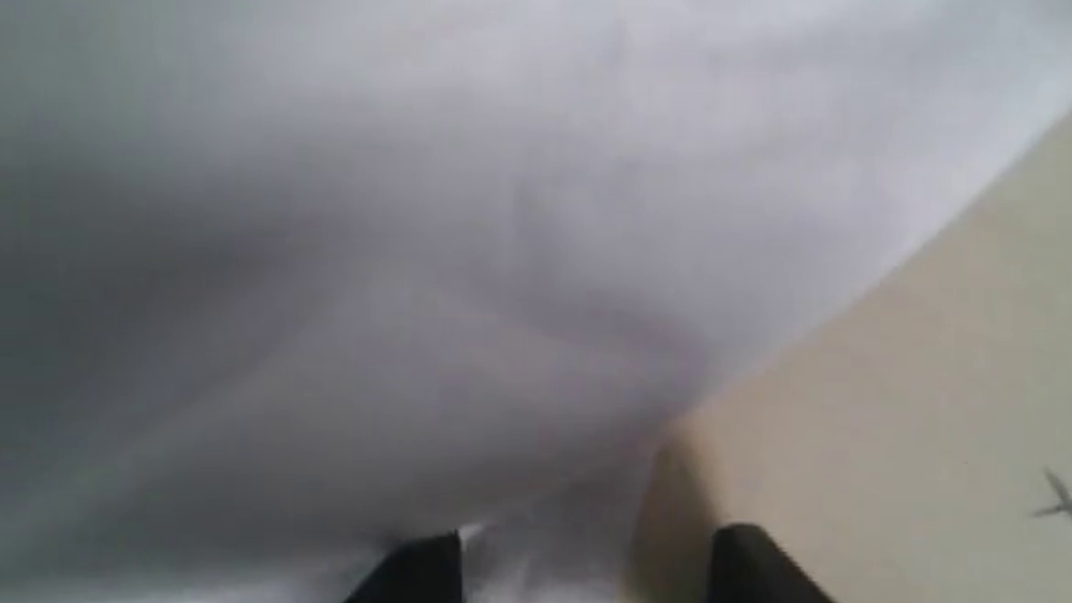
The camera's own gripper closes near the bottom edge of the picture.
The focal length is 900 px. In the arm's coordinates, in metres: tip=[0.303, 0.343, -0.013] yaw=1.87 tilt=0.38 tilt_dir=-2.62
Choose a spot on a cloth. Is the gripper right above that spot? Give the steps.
Cloth: at (385, 228)
Going straight down, the gripper lands at: (595, 595)
Gap right in the image ≈ -0.028 m
Gap up in the image ≈ 0.047 m
Image right, in the arm's axes = (cos(yaw), sin(yaw)) = (cos(1.87), sin(1.87)) = (-0.295, 0.956)
Image up, in the arm's axes = (-sin(yaw), cos(yaw)) = (-0.956, -0.295)
Move = gap right * image right + gap up * image up = -0.028 * (-0.295, 0.956) + 0.047 * (-0.956, -0.295) = (-0.037, -0.041) m
Target = tip + move = (0.303, 0.343) + (-0.037, -0.041) = (0.266, 0.302) m
Distance to move = sqrt((-0.037)^2 + (-0.041)^2) = 0.055 m
Lined up (within 0.02 m)? 0.055 >= 0.02, so no
